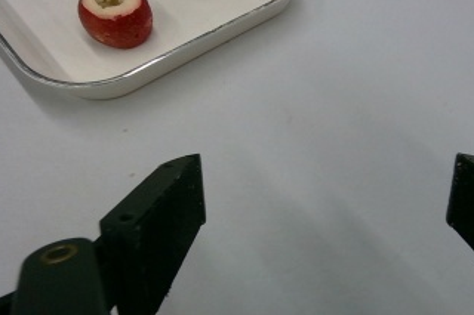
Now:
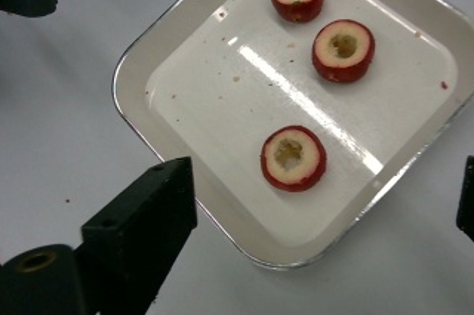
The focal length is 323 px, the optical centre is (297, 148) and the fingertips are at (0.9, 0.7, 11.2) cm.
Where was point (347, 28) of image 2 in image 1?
out of view
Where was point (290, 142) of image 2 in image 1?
out of view
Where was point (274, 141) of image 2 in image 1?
out of view
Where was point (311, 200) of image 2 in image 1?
[130, 60]
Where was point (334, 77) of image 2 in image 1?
out of view
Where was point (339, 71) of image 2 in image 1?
out of view
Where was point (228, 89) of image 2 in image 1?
out of view
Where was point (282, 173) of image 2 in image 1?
[96, 8]
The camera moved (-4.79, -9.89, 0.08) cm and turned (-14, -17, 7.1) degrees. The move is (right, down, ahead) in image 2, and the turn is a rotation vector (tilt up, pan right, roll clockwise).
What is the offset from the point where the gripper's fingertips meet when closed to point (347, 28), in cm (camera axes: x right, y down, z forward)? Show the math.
In image 1: out of view, so can't triangulate
Depth ≈ 15.3 cm
Right of the camera = (x - centre x) × depth / focal length = (347 - 297) × 15.3 / 323 = 2.4 cm
Down from the camera = (y - centre y) × depth / focal length = (28 - 148) × 15.3 / 323 = -5.7 cm
From the fingertips = (right, down, depth) - fingertips = (2.4, -5.7, 15.3) - (0.9, 0.7, 11.2) = (1.5, -6.4, 4.1) cm
Between the fingers? no
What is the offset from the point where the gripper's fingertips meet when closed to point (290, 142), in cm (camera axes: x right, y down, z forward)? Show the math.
In image 1: out of view, so can't triangulate
Depth ≈ 14.8 cm
Right of the camera = (x - centre x) × depth / focal length = (290 - 297) × 14.8 / 323 = -0.3 cm
Down from the camera = (y - centre y) × depth / focal length = (142 - 148) × 14.8 / 323 = -0.3 cm
From the fingertips = (right, down, depth) - fingertips = (-0.3, -0.3, 14.8) - (0.9, 0.7, 11.2) = (-1.2, -1.0, 3.6) cm
Between the fingers? no
